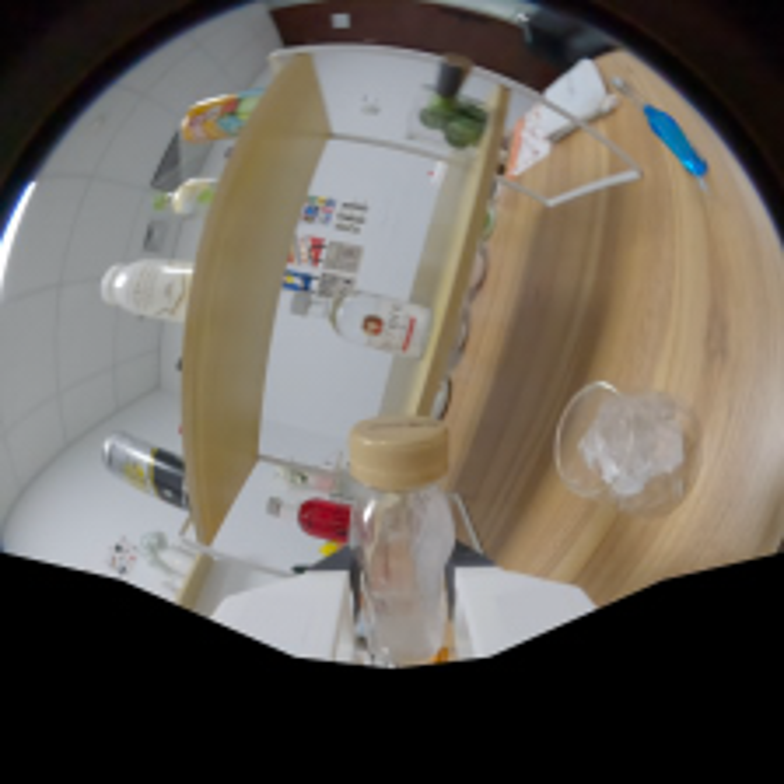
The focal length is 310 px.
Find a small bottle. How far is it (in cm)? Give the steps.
Location: (379, 323)
Edges: (355, 340), (366, 296)
Apparent size = √((366 − 355)² + (340 − 296)²) = 45 px
Physical size ≈ 3.1 cm
Distance from the camera = focal length × physical size ÷ apparent size = 310 × 3.1 ÷ 45 = 21.4 cm
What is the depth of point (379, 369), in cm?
208.5
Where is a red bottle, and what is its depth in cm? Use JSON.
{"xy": [320, 519], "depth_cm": 25.2}
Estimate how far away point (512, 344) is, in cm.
40.8
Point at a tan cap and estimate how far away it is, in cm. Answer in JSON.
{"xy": [386, 453], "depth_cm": 8.7}
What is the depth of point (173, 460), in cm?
24.3
